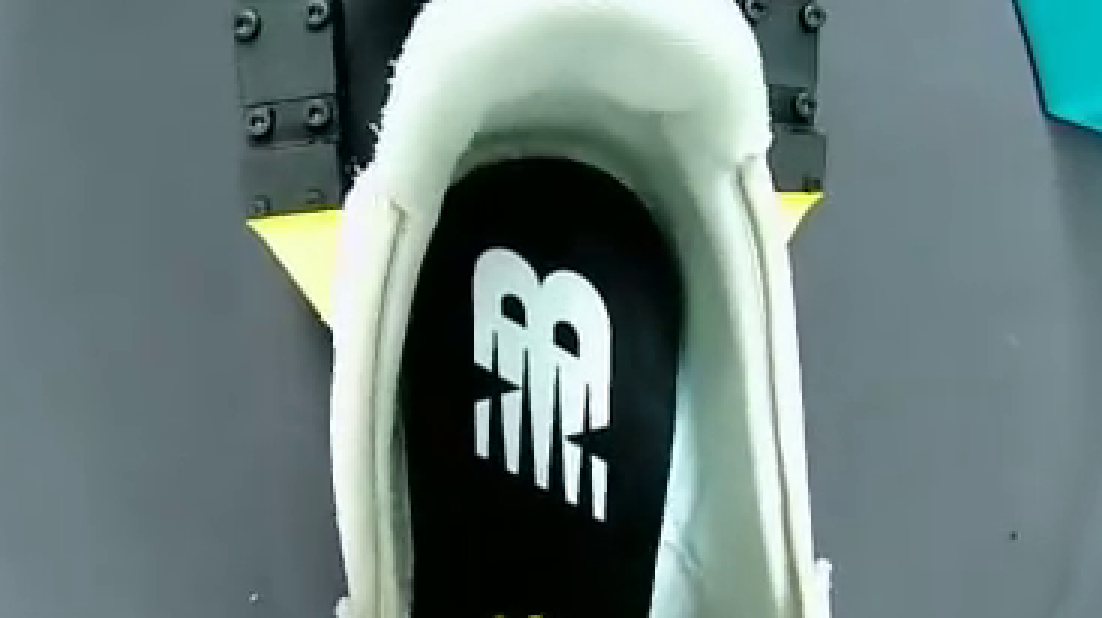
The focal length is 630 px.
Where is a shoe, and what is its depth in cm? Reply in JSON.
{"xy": [572, 448], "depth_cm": 13.6}
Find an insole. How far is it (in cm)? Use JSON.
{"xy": [544, 334], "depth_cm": 13.1}
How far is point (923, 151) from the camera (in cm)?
17.4
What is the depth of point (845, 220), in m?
0.175
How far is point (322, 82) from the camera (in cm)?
10.4
